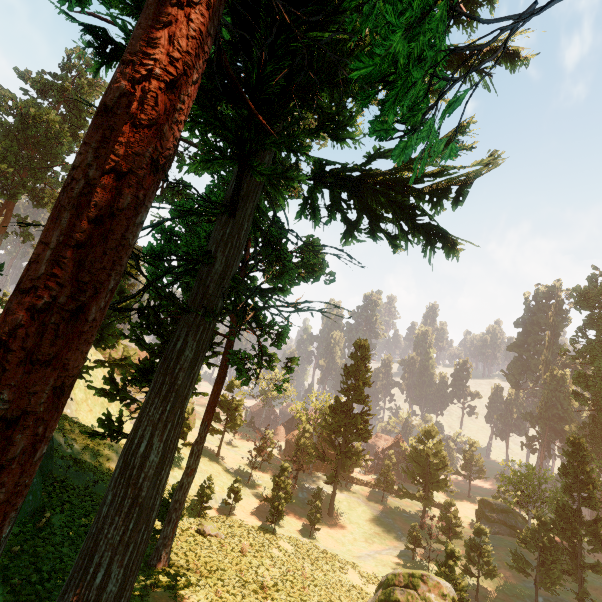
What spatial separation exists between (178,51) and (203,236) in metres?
14.8

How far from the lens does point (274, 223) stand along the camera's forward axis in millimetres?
13986

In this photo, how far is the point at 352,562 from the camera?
103ft

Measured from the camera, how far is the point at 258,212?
543 inches

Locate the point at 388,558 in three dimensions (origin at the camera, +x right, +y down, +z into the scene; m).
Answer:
(9.45, 27.73, 34.47)

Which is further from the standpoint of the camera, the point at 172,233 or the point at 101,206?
the point at 172,233

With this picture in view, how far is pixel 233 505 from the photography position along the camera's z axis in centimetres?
3647

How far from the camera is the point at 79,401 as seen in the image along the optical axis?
38275 millimetres

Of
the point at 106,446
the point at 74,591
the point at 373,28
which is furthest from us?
the point at 106,446

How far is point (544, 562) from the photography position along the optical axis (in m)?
29.4

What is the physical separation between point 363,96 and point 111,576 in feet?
42.3

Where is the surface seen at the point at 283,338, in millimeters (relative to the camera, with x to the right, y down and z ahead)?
(-986, 2137, 18284)

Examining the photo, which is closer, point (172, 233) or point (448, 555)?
point (172, 233)

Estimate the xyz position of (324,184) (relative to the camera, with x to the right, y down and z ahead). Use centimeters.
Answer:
(111, -545, 1493)

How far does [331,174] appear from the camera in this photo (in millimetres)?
14522

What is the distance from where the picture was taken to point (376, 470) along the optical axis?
67710 mm

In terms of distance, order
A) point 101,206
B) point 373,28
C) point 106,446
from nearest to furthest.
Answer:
1. point 101,206
2. point 373,28
3. point 106,446

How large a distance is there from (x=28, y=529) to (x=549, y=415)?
8940cm

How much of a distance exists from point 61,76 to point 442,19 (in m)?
70.4

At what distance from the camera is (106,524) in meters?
9.45

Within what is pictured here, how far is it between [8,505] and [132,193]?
1.79 m

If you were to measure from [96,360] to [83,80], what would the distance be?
45.6m

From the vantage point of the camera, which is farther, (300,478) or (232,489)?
(300,478)
